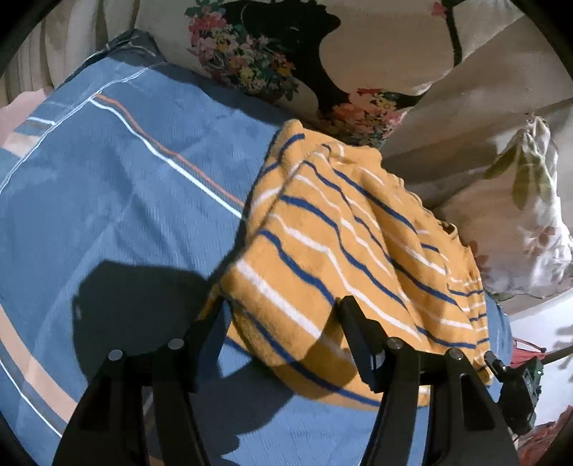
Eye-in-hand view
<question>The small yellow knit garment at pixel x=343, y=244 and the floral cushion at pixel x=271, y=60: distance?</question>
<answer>6.7 in</answer>
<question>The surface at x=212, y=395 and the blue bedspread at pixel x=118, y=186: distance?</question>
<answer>5.8 in</answer>
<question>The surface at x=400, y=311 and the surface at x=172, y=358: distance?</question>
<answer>5.9 in</answer>
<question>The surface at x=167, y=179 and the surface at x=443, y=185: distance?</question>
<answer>14.8 in</answer>
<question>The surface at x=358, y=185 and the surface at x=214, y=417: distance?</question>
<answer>8.3 in</answer>
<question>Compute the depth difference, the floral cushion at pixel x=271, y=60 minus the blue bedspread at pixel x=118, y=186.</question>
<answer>1.3 in</answer>
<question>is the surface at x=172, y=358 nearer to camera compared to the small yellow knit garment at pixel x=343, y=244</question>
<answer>Yes</answer>
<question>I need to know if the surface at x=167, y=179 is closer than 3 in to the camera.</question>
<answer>No</answer>
